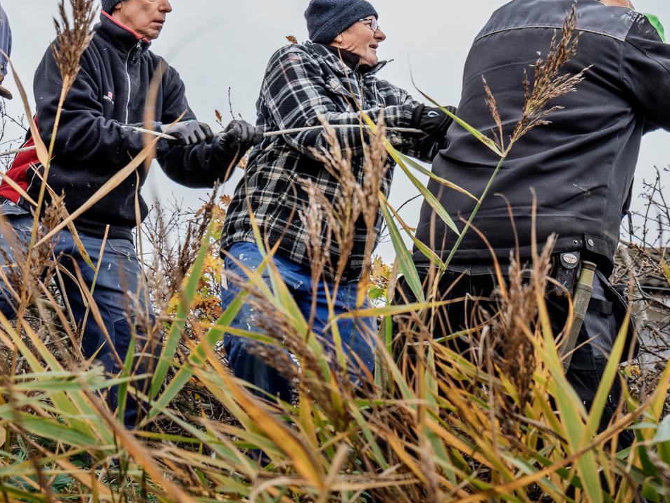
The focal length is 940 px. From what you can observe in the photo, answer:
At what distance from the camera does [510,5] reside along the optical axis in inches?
121

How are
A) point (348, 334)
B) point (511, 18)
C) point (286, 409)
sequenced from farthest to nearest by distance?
point (511, 18), point (348, 334), point (286, 409)

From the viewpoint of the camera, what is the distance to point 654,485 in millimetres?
1022

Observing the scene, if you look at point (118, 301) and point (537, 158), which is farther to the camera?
point (118, 301)

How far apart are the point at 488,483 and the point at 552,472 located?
20 cm

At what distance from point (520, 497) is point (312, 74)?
2.67m

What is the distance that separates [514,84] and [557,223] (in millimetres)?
489

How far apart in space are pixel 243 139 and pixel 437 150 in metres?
0.74

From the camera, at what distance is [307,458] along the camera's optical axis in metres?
0.93

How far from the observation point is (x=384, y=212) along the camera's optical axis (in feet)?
4.65

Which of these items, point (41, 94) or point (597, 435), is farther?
point (41, 94)

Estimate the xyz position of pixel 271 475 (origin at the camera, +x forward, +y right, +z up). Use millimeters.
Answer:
(1017, -69, -242)

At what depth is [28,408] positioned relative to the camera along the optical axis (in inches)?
47.4

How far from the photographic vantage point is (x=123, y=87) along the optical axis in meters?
3.76

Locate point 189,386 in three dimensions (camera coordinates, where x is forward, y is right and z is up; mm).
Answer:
(2170, -338, -313)

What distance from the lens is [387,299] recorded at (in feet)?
5.14

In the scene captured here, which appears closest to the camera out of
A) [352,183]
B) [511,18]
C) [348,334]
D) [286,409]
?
[352,183]

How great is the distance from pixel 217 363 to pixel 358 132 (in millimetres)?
1957

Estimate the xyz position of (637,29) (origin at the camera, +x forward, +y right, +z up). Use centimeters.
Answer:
(285, 88, 65)

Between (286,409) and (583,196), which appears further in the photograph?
(583,196)

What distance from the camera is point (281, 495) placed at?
0.96m

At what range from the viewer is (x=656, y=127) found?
301cm

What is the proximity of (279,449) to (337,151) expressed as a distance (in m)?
0.34
